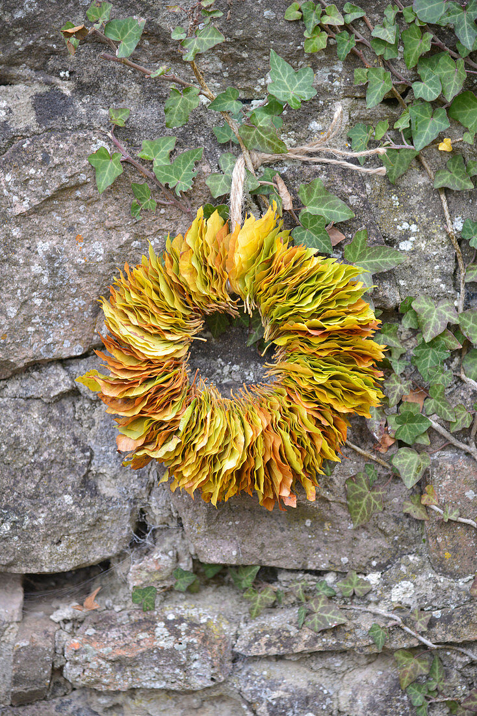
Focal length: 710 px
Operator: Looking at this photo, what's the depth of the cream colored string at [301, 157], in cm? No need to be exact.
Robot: Along the camera's viewing axis, the cream colored string at [301, 157] is 58 cm out.
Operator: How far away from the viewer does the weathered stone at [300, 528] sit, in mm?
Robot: Measured from the camera, the weathered stone at [300, 528] is 626 mm away.
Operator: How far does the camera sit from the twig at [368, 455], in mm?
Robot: The camera is separated from the twig at [368, 455] by 617 mm.
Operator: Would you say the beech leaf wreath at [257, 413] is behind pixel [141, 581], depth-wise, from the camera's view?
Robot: No.
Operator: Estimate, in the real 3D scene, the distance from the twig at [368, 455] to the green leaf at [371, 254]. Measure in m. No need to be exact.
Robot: The actual distance between the twig at [368, 455] and the green leaf at [371, 254] is close to 0.17 m.
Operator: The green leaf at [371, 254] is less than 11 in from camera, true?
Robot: No.
